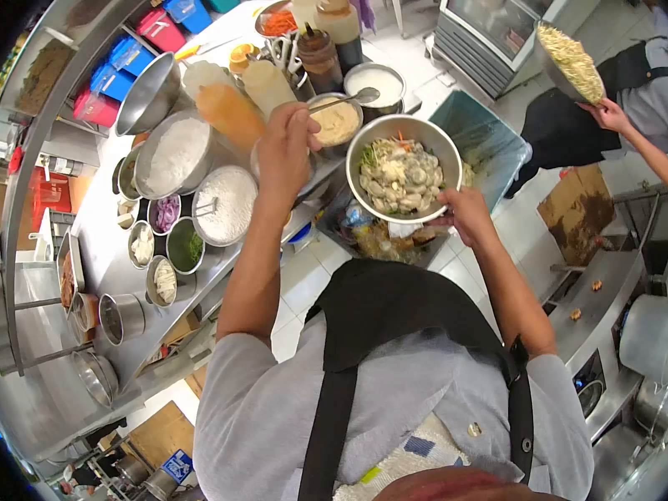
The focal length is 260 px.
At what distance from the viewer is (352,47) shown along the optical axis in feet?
1.274

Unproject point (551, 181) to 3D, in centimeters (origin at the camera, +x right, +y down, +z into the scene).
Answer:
(136.3, -44.5, 114.2)

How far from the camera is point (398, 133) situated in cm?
43.7

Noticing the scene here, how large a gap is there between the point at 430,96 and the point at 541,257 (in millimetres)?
1159

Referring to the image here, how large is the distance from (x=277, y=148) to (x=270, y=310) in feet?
0.768

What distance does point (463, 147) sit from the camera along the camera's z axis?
96.2 cm

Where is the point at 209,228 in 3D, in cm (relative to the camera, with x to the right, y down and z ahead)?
(-24.3, -4.2, 45.9)

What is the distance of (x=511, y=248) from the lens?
1.169 m

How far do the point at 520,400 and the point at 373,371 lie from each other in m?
0.143

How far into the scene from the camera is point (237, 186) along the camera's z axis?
460 millimetres

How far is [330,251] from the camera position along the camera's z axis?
1365 millimetres

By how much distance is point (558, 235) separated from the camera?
3.678 feet

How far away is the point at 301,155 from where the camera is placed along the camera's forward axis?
28.5 centimetres

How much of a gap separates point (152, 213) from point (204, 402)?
0.500 meters

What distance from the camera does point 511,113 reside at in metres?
1.197

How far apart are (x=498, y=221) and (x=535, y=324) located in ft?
3.687

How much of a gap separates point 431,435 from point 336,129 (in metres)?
0.491

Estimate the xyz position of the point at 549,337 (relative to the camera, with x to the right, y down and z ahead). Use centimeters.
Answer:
(31.5, 13.0, 26.4)
